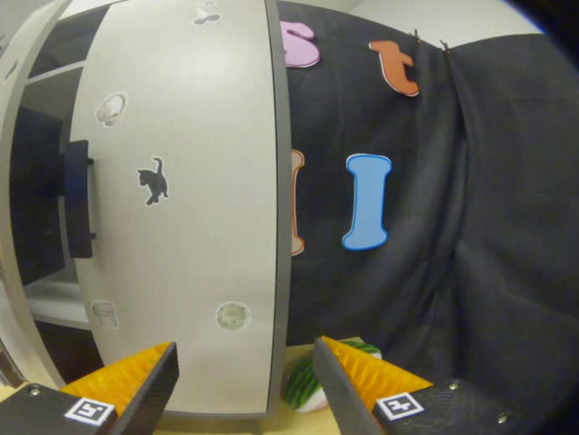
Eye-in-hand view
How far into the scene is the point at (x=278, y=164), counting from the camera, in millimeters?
Approximately 273 mm
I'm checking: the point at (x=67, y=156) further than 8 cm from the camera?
Yep
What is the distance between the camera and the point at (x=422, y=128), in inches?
Approximately 27.6 in
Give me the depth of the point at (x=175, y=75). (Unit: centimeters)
Approximately 23.8 cm
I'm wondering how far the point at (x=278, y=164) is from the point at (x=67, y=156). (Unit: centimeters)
Approximately 22.6 cm
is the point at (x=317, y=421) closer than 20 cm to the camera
Nope
